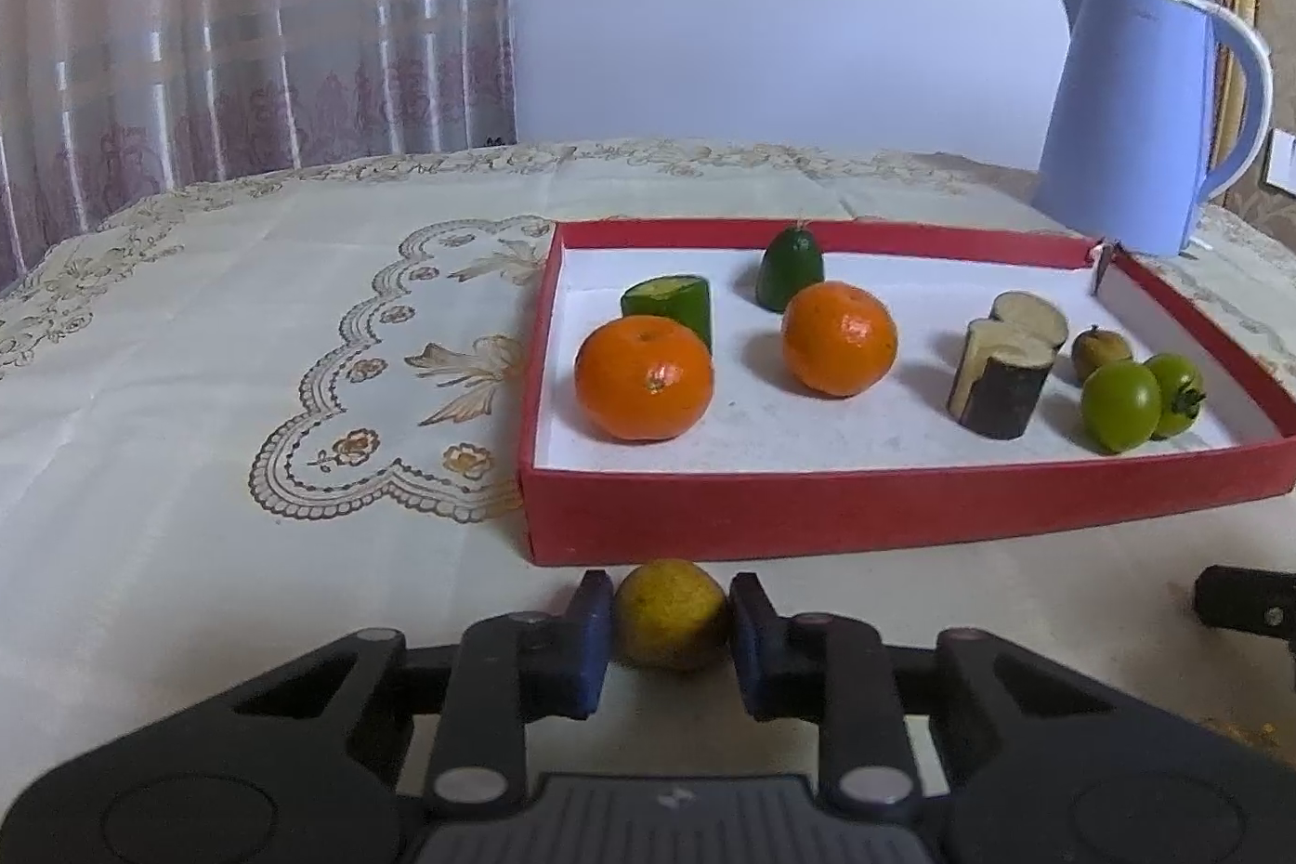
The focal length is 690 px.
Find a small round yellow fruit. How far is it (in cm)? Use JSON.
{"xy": [672, 613], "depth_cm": 14.0}
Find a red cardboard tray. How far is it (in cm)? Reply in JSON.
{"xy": [881, 500], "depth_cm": 17.5}
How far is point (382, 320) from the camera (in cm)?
30.2
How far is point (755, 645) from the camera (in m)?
0.108
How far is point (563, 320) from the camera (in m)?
0.297
